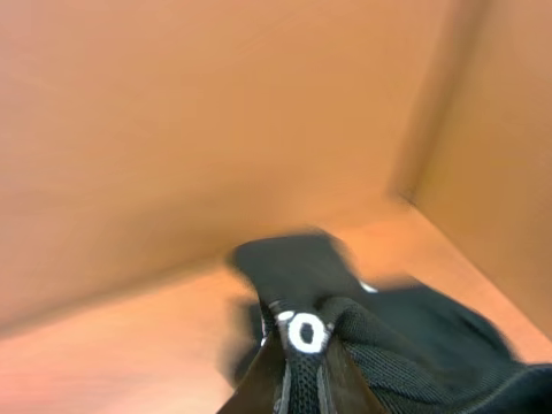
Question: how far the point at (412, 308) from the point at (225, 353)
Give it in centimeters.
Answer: 24.1

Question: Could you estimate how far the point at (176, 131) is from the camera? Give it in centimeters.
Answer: 37.7

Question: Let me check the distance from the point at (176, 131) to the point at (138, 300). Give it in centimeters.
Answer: 24.5

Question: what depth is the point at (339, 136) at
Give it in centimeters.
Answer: 47.1

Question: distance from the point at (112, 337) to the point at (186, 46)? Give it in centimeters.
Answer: 34.6

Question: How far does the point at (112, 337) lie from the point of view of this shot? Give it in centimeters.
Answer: 46.2

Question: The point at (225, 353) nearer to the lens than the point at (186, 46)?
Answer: Nope.

